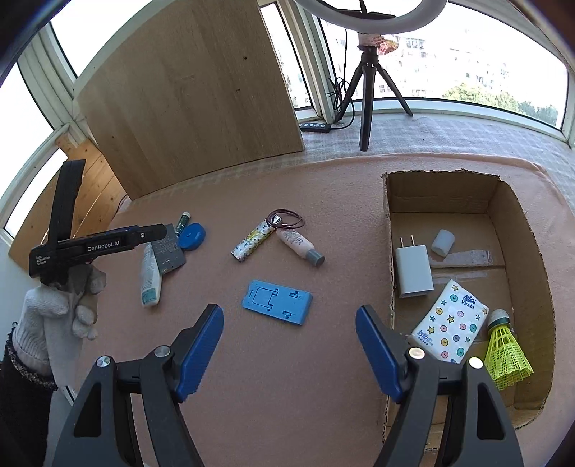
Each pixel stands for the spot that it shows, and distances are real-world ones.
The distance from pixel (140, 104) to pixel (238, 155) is 11 inches.
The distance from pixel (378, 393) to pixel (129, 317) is 15 inches.
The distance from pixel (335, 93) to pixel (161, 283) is 19 inches.
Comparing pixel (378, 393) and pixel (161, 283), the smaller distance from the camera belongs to pixel (378, 393).
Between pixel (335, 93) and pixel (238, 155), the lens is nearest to pixel (335, 93).
